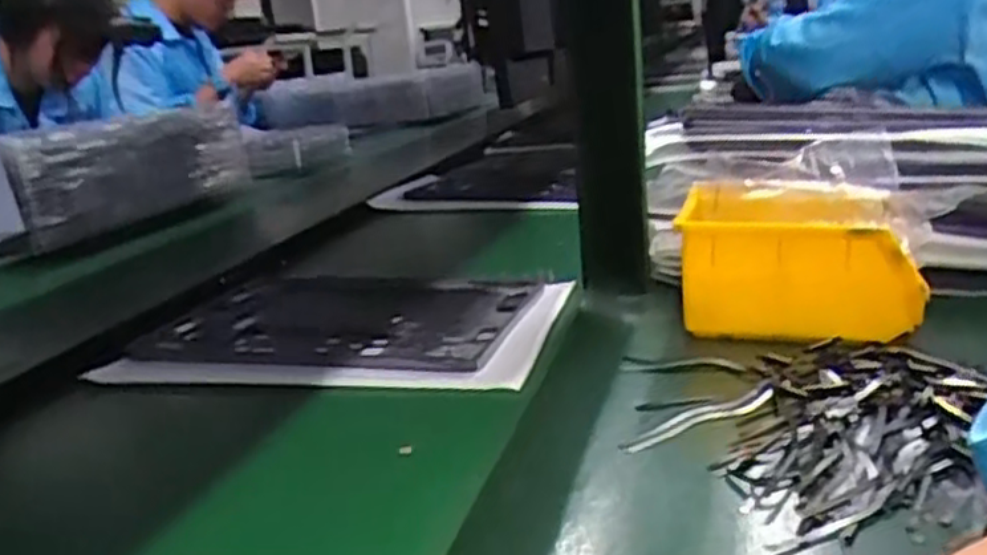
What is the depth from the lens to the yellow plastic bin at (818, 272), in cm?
55.6
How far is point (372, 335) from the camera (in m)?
0.619
